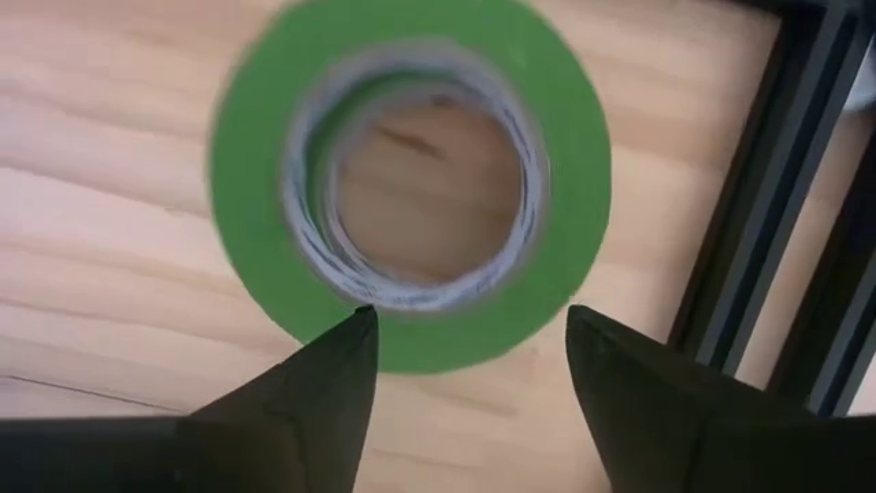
Input: What distance lies between the black frame rail @ [826, 33] and the tips of the gripper?
A. 17.2 cm B. 8.0 cm
Output: A
Input: Is it a move to the right to line the TCP up with the green tape @ [323, 29]?
A. Yes B. No
Output: B
Input: how far ahead along the gripper direction is the green tape @ [323, 29]
A. 1.2 cm B. 4.2 cm C. 2.2 cm
Output: B
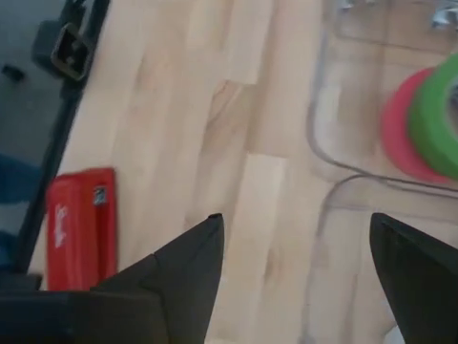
Input: What distance lies between the red stapler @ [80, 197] and the tips of the gripper?
A. 61.1 cm B. 96.7 cm C. 38.6 cm D. 24.4 cm
Output: D
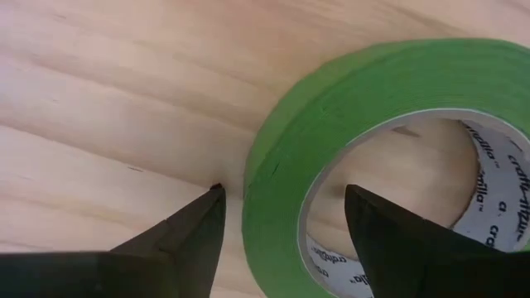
Input: What distance lies between the tape @ [396, 83] and the tips of the gripper?
A. 3.0 cm B. 5.9 cm
Output: B
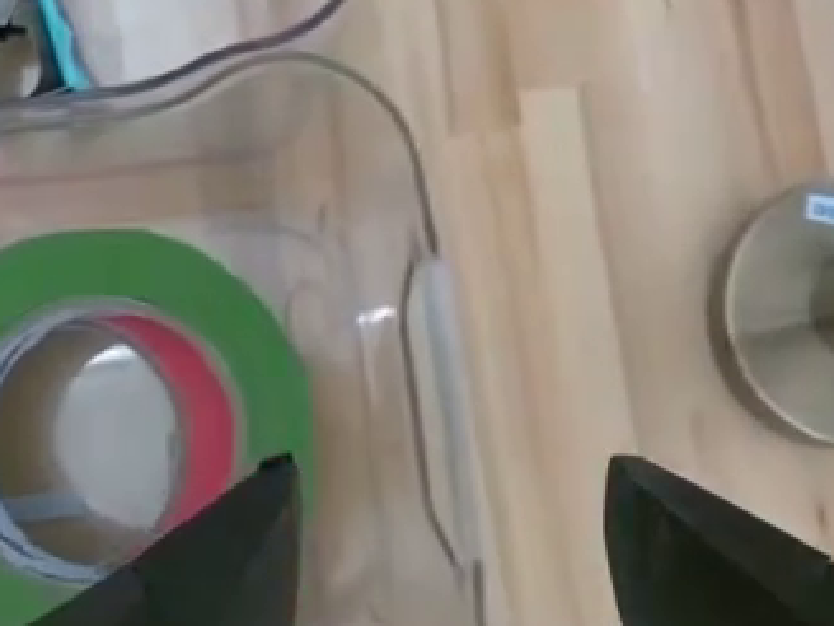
Input: What distance lies between the green tape and the tips of the gripper?
A. 7.5 cm B. 16.0 cm
Output: B
